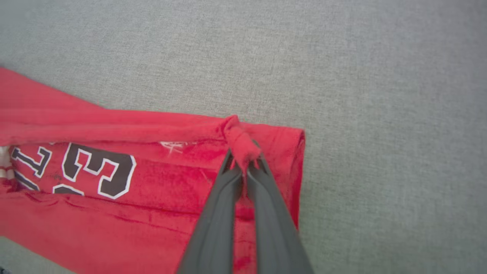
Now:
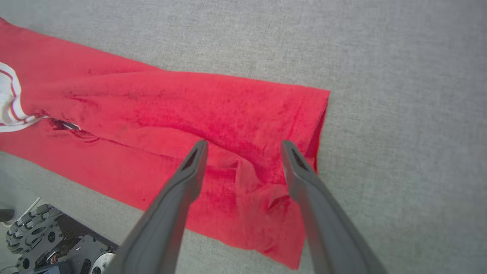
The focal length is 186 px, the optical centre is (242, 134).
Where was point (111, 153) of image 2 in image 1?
[71, 219]
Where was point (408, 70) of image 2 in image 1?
[383, 120]
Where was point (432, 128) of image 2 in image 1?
[413, 181]
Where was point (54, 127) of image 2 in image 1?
[9, 187]
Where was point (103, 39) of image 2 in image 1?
[68, 88]
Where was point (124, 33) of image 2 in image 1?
[91, 81]
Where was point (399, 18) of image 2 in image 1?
[369, 67]
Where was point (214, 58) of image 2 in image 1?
[185, 110]
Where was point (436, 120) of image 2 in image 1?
[416, 172]
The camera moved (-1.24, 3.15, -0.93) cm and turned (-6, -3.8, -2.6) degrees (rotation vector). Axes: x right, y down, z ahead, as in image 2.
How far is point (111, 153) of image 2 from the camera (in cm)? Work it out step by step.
In image 1: (71, 219)
Lens distortion: too large to triangulate
Depth by eye ≈ 18.0 cm
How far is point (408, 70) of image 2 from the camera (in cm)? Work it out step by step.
In image 1: (383, 120)
Lens distortion: too large to triangulate
Depth by eye ≈ 14.7 cm
